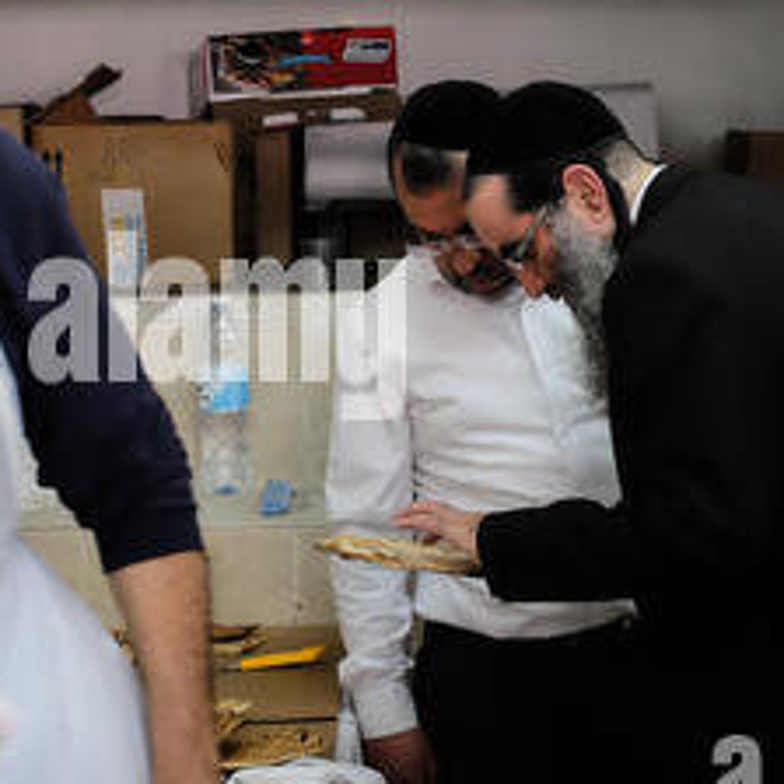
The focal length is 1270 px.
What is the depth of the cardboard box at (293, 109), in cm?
230.9
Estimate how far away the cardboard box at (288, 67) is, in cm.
232.0
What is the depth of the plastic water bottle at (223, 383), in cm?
239.3
